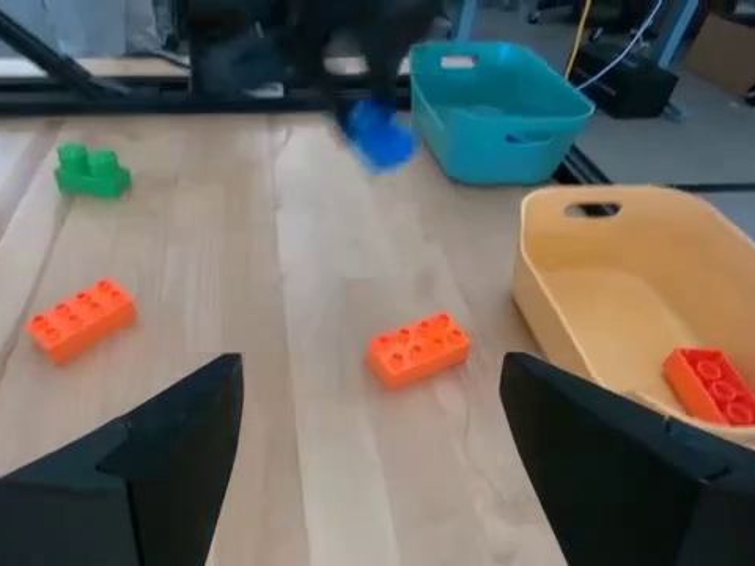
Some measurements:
Q: From the camera's view, which side of the green block at [92, 175] should you push, right or left, to slide it toward the orange-red block at [427, 346]?
A: Left.
Q: Would the green block at [92, 175] get closer to the centre if the camera's view shifted right?
A: No.
Q: Would a line sliding down from the top of the photo reach the orange-red block at [427, 346] before the blue studded plastic brick at [381, 139]?
A: No.
